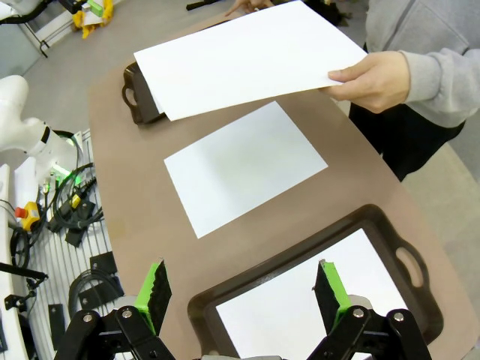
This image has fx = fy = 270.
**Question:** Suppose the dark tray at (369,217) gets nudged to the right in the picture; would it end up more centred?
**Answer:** no

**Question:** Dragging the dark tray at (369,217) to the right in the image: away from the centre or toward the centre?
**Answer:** away from the centre

